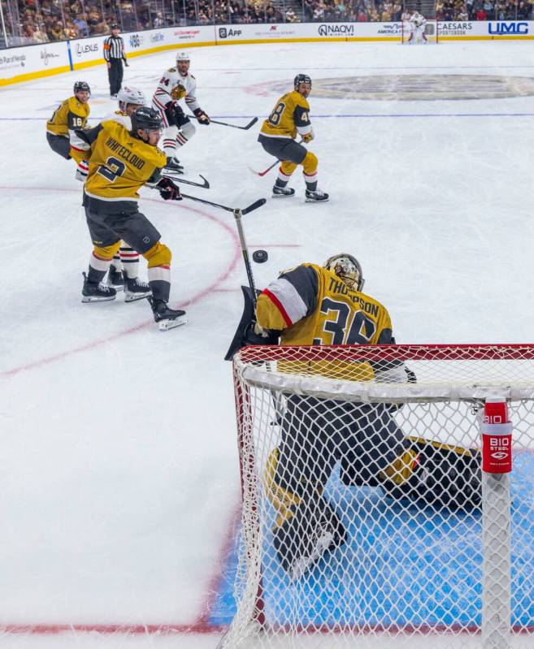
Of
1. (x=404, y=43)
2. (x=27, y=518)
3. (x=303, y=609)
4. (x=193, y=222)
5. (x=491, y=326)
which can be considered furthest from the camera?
(x=404, y=43)

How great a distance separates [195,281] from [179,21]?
1844 centimetres

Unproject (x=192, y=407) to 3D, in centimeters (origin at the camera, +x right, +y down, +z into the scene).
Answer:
(-32, 36, 343)

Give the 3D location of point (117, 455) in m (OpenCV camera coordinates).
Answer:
(-0.58, 0.51, 3.07)

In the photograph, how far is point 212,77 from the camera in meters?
14.7

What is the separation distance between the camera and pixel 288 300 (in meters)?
2.24

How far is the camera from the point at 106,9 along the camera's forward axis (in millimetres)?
18500

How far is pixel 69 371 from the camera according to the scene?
3818 mm

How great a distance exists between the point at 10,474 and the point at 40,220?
12.5ft

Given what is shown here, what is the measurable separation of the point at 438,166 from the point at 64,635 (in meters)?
6.38

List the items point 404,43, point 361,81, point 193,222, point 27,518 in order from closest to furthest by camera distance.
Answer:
point 27,518
point 193,222
point 361,81
point 404,43

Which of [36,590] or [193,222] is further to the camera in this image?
[193,222]

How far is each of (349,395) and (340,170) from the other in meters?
6.30

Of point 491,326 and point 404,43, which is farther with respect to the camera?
point 404,43

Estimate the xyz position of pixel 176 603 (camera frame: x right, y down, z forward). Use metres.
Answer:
(-0.26, 0.80, 2.26)

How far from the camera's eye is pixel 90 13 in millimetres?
17828

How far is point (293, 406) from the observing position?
84.6 inches

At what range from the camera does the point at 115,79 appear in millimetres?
12836

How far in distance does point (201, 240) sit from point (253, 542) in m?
3.80

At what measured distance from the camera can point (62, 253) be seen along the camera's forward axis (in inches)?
221

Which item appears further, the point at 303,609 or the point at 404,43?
the point at 404,43

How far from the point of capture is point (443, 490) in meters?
2.42

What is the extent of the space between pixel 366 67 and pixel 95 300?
1222 cm
